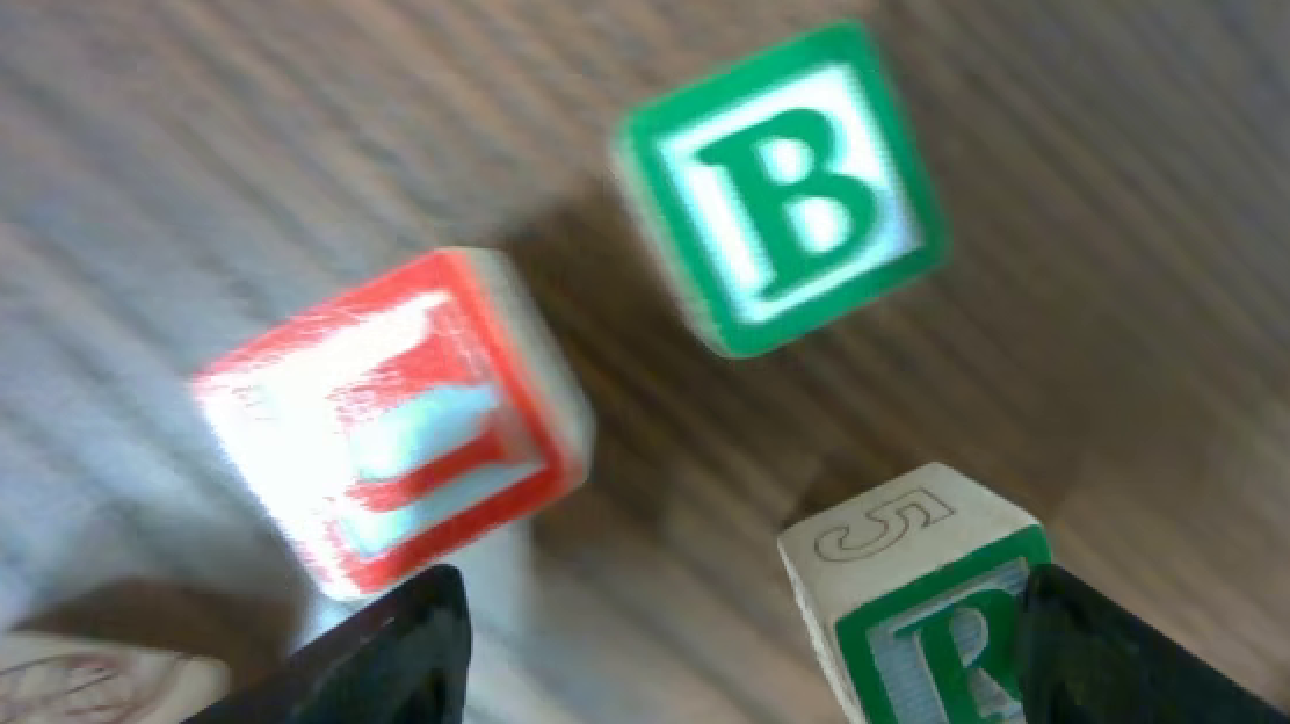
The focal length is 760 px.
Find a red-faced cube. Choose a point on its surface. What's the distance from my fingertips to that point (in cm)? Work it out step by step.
Where the fingertips would meet: pixel (728, 610), depth ≈ 9.5 cm
Red-faced cube: pixel (397, 411), depth ≈ 8.0 cm
Forward = object depth − fingertip depth = 8.0 − 9.5 = -1.5 cm
Right of the fingertips ≈ -3.5 cm
Down from the fingertips ≈ -2.6 cm
Straight-line distance = √(forward² + right² + down²) = √((-1.5)² + (-3.5)² + (-2.6)²) = 4.6 cm
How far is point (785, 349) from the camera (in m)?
0.117
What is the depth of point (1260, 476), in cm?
13.2
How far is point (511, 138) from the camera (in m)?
0.108
